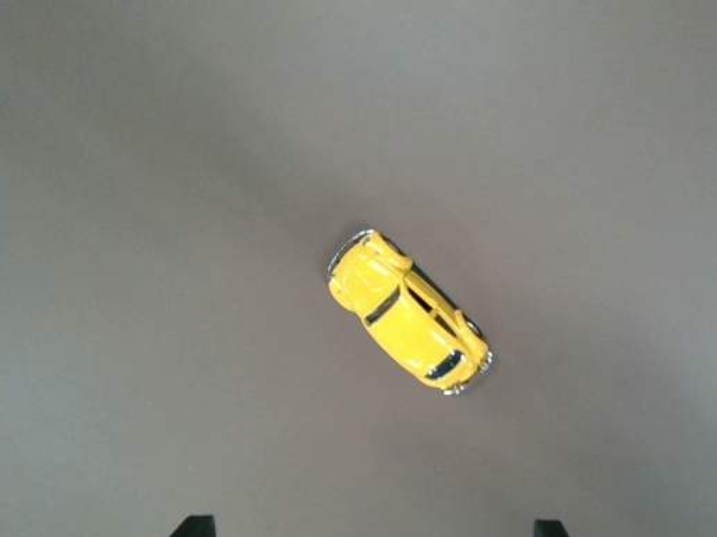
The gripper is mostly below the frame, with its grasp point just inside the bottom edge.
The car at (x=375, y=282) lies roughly 16.8 cm from the fingertips.
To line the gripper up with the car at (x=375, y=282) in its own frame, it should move 1.0 cm to the left and 7.2 cm up.
